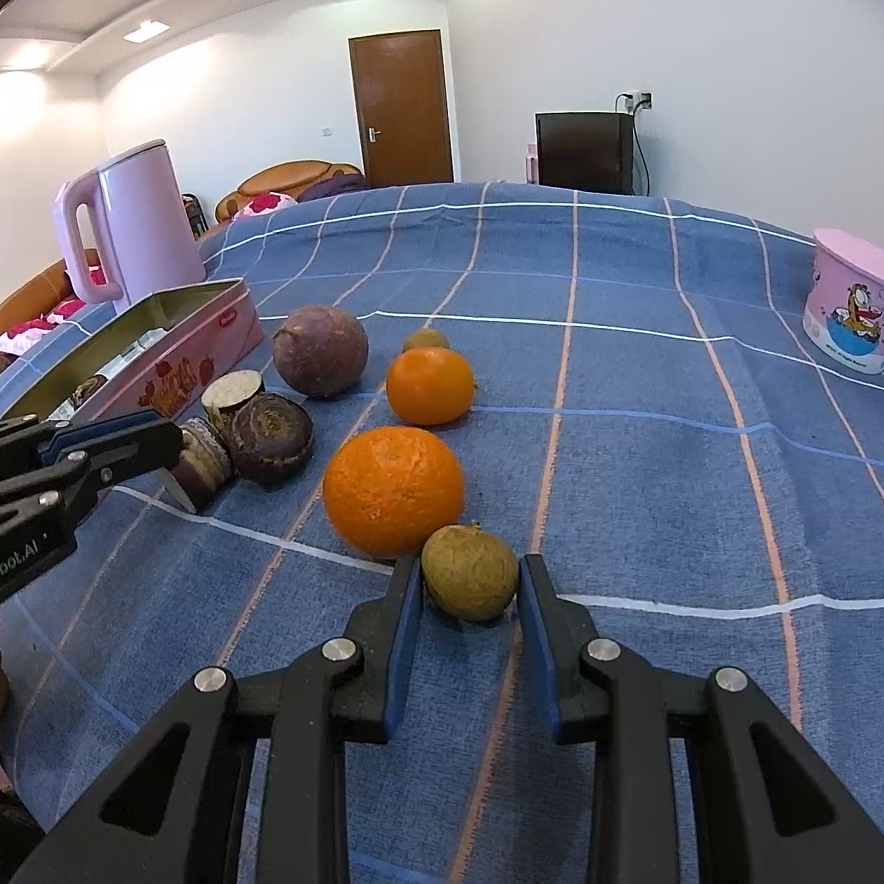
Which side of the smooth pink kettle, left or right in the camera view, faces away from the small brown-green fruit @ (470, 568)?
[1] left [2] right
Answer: 1
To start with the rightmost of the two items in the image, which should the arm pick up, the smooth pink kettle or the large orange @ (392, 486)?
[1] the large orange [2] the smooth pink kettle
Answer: 1
